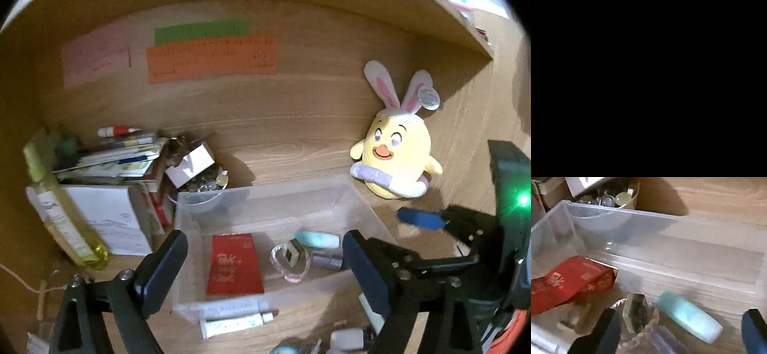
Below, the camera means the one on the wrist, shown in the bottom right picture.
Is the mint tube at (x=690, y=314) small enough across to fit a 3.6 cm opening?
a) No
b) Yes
b
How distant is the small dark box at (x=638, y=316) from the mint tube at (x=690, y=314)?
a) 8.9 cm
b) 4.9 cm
b
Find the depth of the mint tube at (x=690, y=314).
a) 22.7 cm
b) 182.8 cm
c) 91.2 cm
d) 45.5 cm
a
